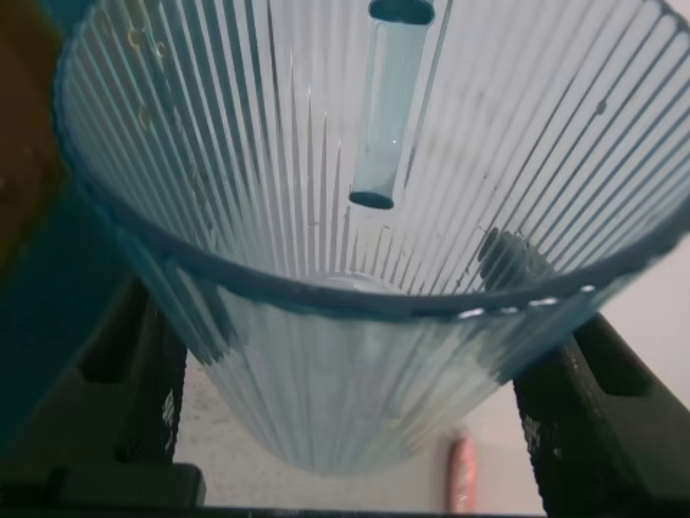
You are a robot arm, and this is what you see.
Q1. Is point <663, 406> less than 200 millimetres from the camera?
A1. yes

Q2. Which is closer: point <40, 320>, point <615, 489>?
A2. point <615, 489>

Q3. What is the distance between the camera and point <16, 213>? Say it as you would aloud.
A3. one hundred eighty-three millimetres

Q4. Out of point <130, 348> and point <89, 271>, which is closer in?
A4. point <130, 348>

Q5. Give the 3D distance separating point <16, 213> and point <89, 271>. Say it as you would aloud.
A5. forty-nine millimetres

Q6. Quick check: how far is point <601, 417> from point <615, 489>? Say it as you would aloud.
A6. ten millimetres

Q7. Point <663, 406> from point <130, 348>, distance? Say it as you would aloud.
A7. ninety millimetres

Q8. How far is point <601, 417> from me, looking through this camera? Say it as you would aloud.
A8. seventy-eight millimetres

